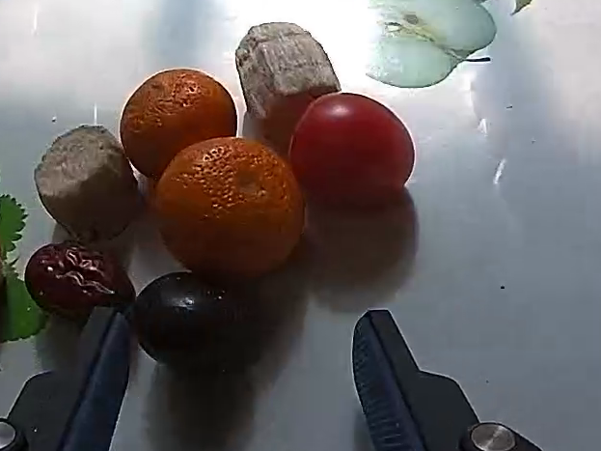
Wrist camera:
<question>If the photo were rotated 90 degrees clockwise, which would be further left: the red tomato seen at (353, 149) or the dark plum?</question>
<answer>The dark plum</answer>
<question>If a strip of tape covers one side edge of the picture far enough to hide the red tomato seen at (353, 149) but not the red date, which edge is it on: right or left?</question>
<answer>Right</answer>
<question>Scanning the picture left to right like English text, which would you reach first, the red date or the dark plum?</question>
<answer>The red date</answer>
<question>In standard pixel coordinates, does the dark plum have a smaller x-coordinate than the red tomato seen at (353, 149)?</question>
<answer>Yes</answer>
